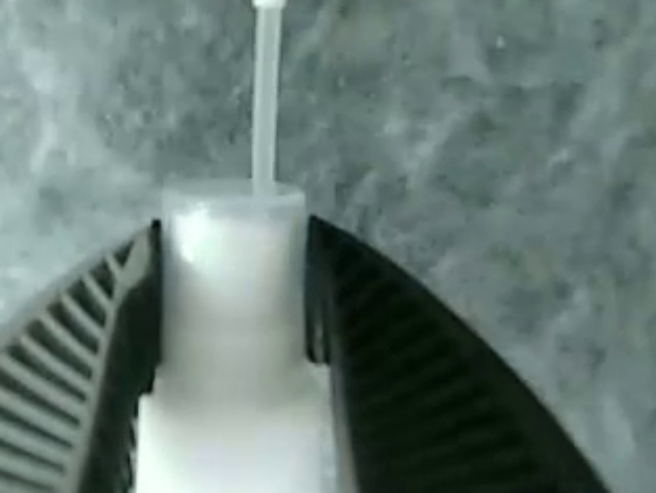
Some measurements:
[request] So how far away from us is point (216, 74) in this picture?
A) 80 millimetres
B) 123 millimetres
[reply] B)
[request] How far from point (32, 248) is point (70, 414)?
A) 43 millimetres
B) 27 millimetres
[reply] A)
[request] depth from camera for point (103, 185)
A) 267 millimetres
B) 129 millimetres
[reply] B)
